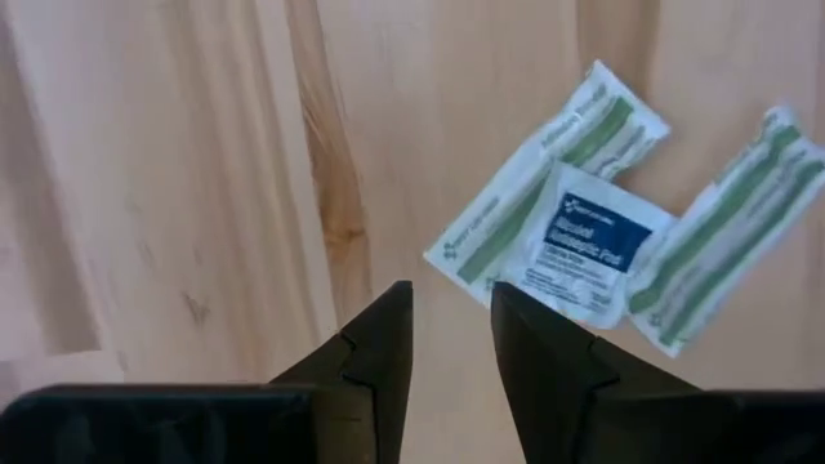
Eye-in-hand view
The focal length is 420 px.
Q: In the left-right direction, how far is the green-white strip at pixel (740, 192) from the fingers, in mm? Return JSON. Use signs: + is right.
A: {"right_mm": 108}
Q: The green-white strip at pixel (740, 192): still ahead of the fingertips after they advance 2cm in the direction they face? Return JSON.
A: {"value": true}
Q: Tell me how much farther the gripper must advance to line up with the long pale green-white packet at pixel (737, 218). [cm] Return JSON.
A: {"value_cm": 5.0}
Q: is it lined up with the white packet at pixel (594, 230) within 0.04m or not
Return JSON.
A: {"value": false}
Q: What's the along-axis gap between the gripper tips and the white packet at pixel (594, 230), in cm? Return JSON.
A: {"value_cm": 4.2}
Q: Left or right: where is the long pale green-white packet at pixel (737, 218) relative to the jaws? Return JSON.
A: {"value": "right"}
